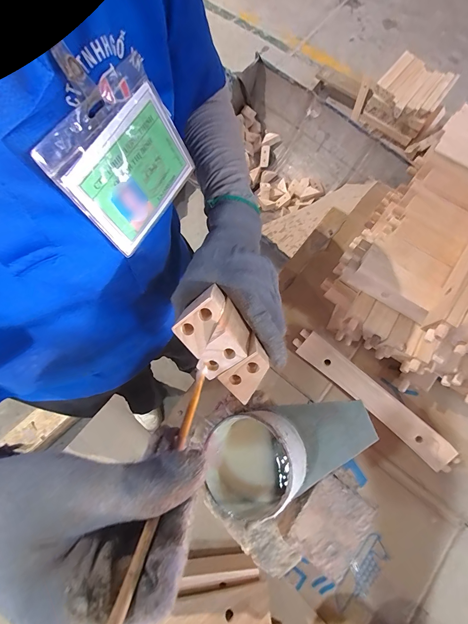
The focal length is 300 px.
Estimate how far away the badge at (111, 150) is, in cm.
20.7
